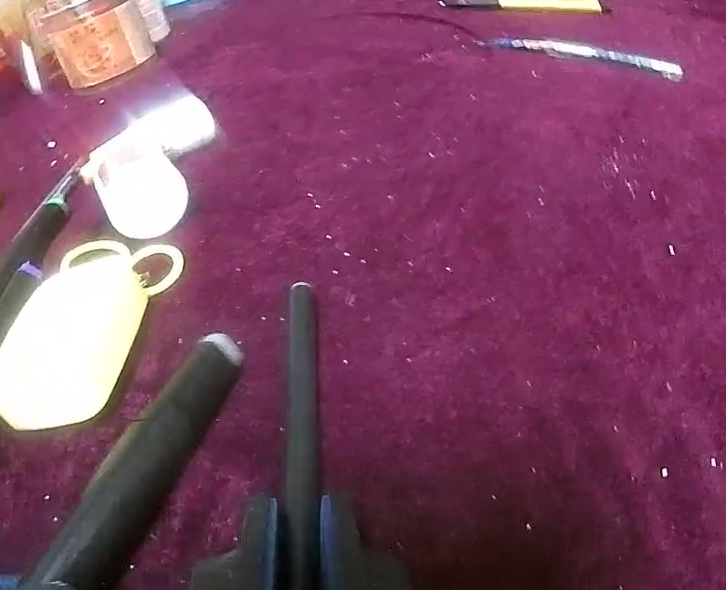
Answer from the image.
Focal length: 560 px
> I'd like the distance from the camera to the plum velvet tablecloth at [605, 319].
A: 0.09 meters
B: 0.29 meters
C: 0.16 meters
C
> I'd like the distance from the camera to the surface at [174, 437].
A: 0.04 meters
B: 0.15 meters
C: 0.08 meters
B
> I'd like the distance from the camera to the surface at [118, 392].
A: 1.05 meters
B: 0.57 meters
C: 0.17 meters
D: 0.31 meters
C
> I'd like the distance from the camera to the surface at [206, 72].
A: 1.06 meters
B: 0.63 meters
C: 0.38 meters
C
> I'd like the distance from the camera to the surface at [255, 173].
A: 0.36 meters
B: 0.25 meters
B
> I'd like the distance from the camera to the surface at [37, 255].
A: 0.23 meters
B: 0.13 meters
A
